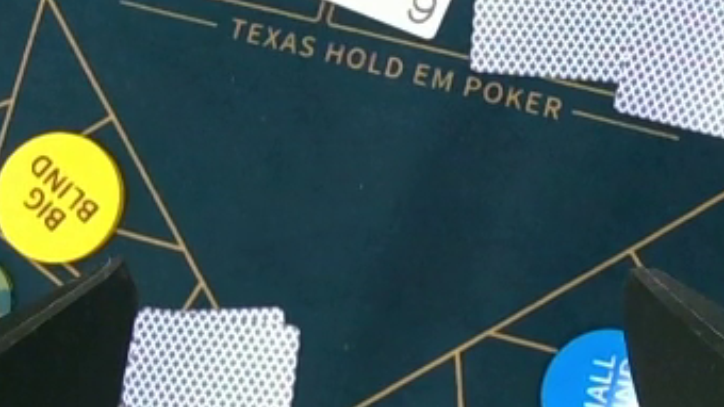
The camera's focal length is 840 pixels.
the yellow big-blind disc at (x=58, y=188) distance from lens: 32.2cm
object width the yellow big-blind disc at (x=58, y=188): 5.1cm
